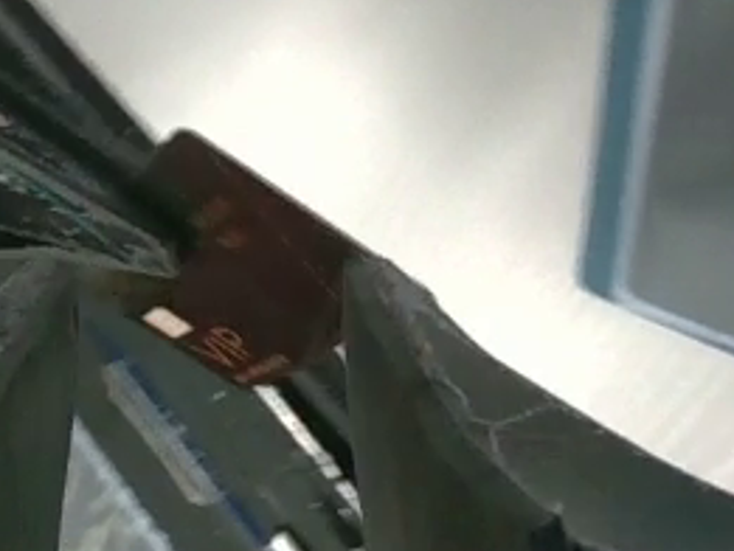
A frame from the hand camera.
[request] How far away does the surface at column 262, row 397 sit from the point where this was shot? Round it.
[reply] approximately 17 inches
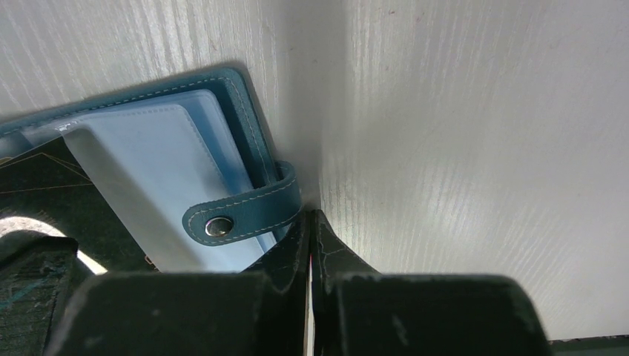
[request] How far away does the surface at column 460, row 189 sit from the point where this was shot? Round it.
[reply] approximately 6 inches
